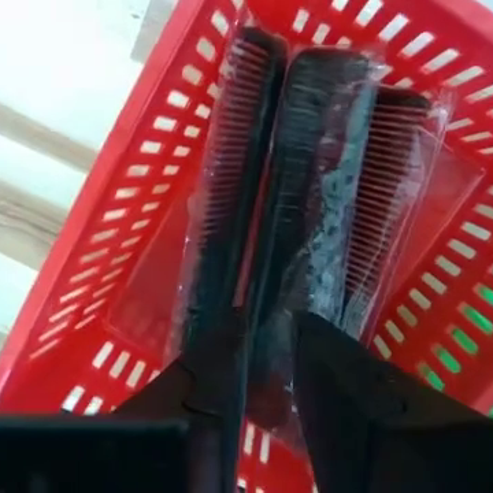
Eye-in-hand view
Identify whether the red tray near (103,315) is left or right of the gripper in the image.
Left
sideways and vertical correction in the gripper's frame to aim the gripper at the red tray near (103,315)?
2 inches left / 1 inch down
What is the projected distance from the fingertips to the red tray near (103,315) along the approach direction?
2 inches
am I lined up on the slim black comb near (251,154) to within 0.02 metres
No
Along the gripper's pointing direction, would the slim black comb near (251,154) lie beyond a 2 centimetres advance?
Yes
